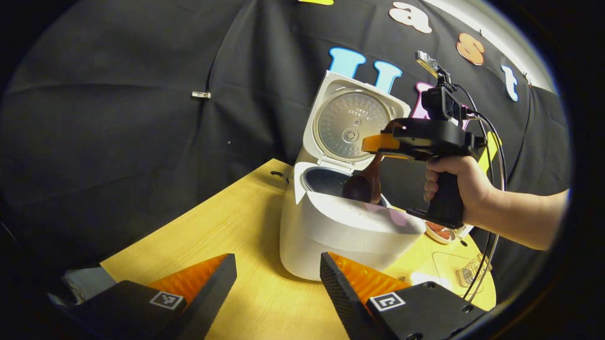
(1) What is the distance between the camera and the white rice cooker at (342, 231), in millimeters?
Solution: 239 mm
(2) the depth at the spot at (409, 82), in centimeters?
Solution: 70.2 cm
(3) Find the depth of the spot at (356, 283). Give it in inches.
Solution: 3.8 in
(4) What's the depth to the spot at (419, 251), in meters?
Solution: 0.510 m
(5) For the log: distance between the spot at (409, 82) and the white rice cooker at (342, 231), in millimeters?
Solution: 834 mm
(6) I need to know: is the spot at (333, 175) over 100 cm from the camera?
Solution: No
